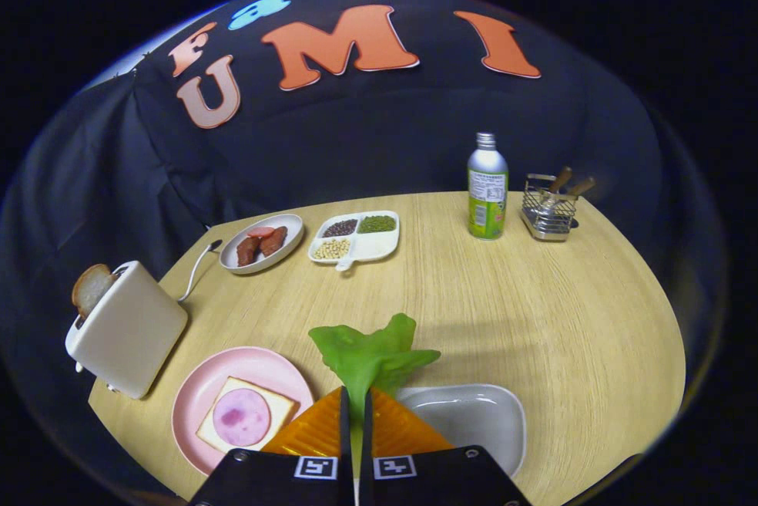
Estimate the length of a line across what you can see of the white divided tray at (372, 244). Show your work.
Real span ≈ 17.5 cm
Edge pixels: (307, 251), (400, 228)
Span in pixels = √((400 − 307)² + (251 − 228)²) = 96 px
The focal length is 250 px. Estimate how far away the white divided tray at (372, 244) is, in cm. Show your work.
Depth = focal length × real span ÷ span in pixels = 250 × 17.5 ÷ 96 = 45.6 cm
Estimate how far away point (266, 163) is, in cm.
69.4
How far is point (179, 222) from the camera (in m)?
0.887
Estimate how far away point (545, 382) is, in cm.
19.1
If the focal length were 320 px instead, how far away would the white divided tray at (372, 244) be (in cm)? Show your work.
Depth = focal length × real span ÷ span in pixels = 320 × 17.5 ÷ 96 = 58.3 cm
